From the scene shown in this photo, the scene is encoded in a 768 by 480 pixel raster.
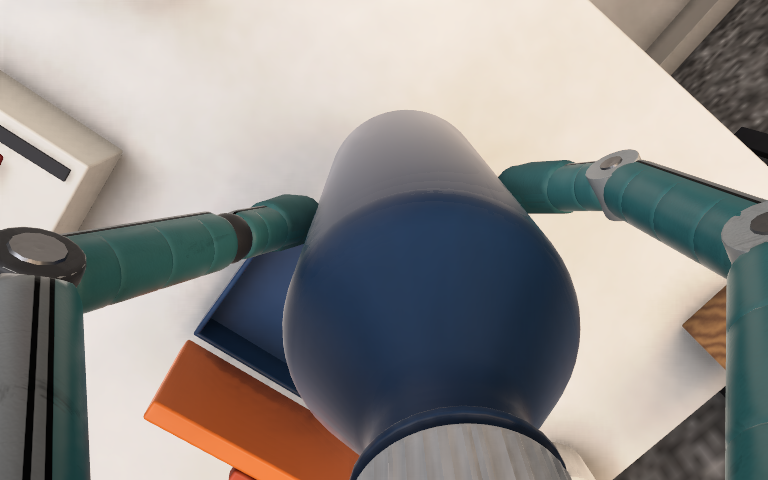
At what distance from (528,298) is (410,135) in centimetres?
8.8

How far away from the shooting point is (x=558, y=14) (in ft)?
1.155

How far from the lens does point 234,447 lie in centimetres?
29.8

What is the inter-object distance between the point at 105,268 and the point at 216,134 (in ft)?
1.011

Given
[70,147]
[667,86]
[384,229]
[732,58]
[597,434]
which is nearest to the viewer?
[384,229]

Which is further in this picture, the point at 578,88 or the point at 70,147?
the point at 578,88

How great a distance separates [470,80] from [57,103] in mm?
290

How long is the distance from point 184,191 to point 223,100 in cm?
7.6

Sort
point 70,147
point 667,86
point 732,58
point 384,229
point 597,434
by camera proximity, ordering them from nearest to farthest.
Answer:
point 384,229, point 70,147, point 667,86, point 597,434, point 732,58

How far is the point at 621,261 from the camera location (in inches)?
16.49

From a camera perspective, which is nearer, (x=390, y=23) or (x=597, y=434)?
(x=390, y=23)

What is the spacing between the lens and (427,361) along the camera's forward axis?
3.54 inches

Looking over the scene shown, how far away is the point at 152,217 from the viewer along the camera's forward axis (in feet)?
1.329

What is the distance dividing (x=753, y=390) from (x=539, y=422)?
0.150 feet

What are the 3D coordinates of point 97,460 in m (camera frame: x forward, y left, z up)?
(0.494, 0.267, -0.206)

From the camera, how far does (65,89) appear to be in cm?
37.0

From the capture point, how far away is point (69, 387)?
0.220 feet

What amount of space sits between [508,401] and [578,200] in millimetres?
70

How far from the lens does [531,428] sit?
76 mm

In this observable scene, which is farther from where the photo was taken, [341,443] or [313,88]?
[341,443]

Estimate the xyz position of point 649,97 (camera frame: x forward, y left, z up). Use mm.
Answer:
(372, -186, 100)

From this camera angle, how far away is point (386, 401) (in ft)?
0.291

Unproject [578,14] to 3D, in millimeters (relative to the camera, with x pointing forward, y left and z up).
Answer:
(352, -129, 150)
